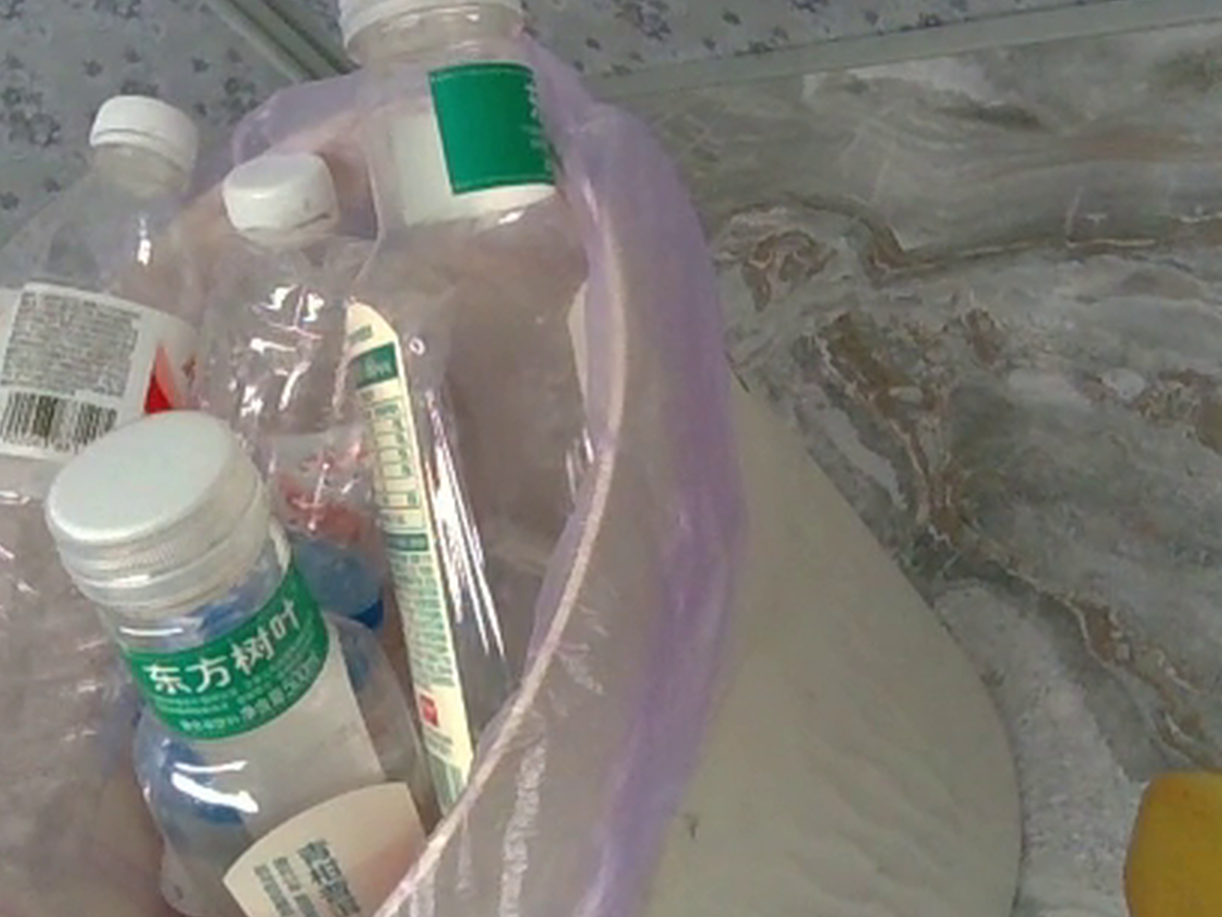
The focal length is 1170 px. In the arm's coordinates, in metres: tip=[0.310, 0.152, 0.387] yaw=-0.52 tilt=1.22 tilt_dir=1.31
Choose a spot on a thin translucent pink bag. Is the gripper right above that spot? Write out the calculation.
Thin translucent pink bag: at (660, 457)
Where the gripper would land: below the picture
Offset right in the picture ≈ -0.026 m
Offset up in the picture ≈ 0.095 m
Picture right, in the arm's axes = (cos(yaw), sin(yaw)) = (cos(-0.52), sin(-0.52)) = (0.868, -0.497)
Picture up, in the arm's axes = (-sin(yaw), cos(yaw)) = (0.497, 0.868)
Move = offset right × picture right + offset up × picture up = -0.026 × (0.868, -0.497) + 0.095 × (0.497, 0.868) = (0.025, 0.095) m
New position = tip + move = (0.310, 0.152) + (0.025, 0.095) = (0.335, 0.247) m
Distance to move = √(0.025² + 0.095²) = 0.098 m
Lined up (within 0.02 m)? 0.098 ≥ 0.02, so no
